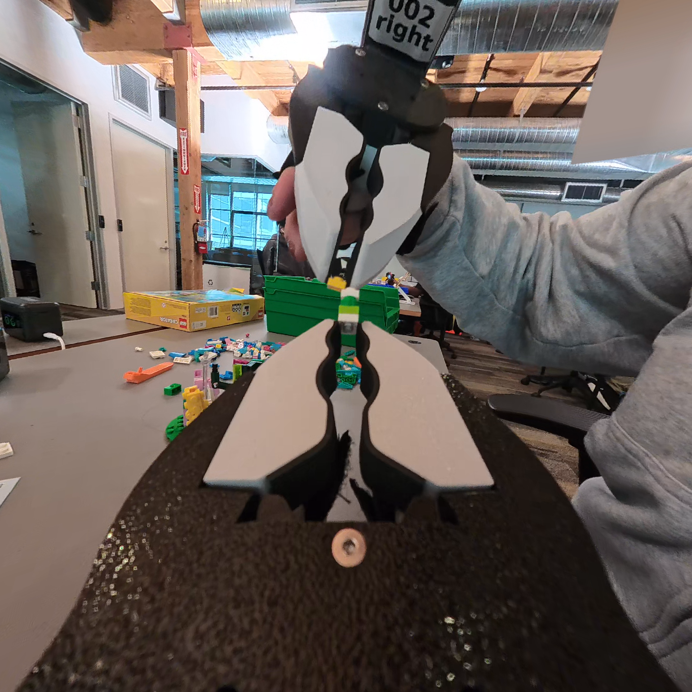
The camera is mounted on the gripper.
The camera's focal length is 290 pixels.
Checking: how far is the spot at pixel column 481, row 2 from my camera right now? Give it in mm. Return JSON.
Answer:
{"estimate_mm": 1937}
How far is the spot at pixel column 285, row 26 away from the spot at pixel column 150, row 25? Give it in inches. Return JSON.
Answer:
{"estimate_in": 76.9}
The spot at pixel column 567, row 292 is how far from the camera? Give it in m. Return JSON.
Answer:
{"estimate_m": 0.289}
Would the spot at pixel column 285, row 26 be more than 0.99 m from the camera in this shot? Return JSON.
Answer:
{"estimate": true}
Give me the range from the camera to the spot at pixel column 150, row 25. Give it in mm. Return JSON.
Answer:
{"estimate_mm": 3038}
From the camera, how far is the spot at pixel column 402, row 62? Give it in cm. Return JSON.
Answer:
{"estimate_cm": 17.3}
